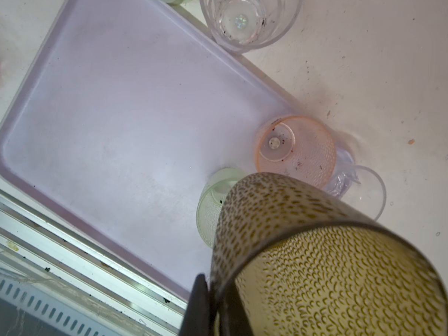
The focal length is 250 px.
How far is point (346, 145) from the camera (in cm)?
31.4
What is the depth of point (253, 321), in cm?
6.9
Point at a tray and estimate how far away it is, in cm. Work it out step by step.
Pixel: (136, 110)
Edges: (75, 226), (204, 35)
Span in the image = sqrt((204 - 75)**2 + (226 - 35)**2) = 230 px
True span ~ 27.6 cm
Depth = focal length * true span / span in the image = 250 * 27.6 / 230 = 30.0 cm
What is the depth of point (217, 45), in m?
0.290
